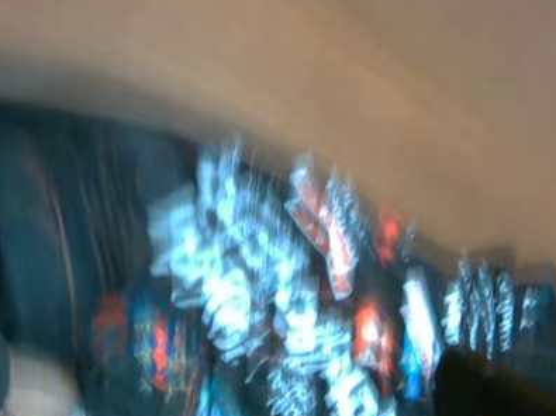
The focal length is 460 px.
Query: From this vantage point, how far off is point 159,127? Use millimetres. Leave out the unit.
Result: 312
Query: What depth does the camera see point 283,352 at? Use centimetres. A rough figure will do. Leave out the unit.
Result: 34
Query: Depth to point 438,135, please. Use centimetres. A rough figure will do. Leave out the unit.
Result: 53
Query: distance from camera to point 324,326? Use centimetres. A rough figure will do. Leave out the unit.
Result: 37
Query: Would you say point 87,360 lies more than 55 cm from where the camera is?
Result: No
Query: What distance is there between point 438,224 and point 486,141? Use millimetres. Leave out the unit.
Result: 154
